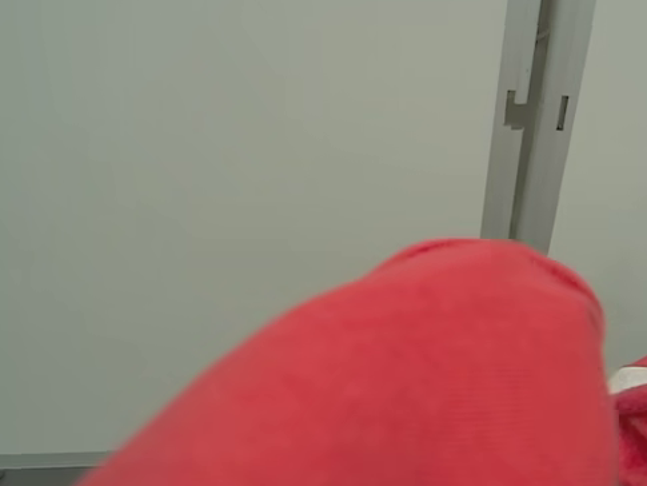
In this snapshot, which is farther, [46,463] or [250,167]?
[46,463]

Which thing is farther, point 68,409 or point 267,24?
point 68,409

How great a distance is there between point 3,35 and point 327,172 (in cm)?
28.4

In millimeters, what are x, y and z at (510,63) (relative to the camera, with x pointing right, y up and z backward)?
(172, 167, -587)

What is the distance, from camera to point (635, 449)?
0.311 m

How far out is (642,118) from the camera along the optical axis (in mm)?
598

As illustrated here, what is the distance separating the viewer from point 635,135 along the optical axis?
0.605 meters

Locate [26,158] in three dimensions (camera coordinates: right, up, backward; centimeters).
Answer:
(-25.4, 7.4, -62.2)

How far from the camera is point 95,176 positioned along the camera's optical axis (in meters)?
0.629

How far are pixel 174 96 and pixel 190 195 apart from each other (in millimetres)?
91

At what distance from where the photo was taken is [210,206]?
640 mm

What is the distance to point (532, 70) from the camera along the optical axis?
0.602 meters

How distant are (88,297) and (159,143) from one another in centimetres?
17.0

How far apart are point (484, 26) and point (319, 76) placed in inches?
6.11

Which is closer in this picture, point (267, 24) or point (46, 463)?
point (267, 24)

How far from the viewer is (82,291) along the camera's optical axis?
26.48 inches

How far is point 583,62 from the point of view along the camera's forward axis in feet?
1.909

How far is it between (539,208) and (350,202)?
0.630 ft

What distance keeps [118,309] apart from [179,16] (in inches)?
11.21

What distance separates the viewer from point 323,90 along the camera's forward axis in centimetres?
59.8

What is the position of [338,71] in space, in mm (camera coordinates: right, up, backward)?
(14, 152, -591)
